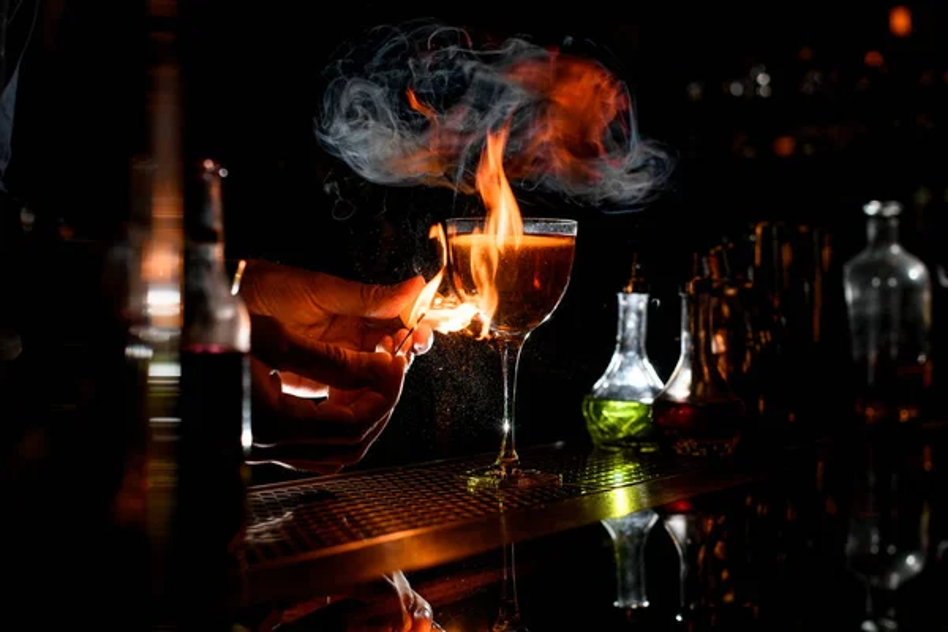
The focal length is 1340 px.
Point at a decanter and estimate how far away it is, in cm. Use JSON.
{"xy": [888, 319], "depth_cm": 166.1}
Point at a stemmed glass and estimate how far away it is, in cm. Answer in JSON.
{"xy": [512, 310], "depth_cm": 85.4}
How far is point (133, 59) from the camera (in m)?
0.988
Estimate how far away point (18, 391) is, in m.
0.938
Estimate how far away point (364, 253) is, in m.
0.982
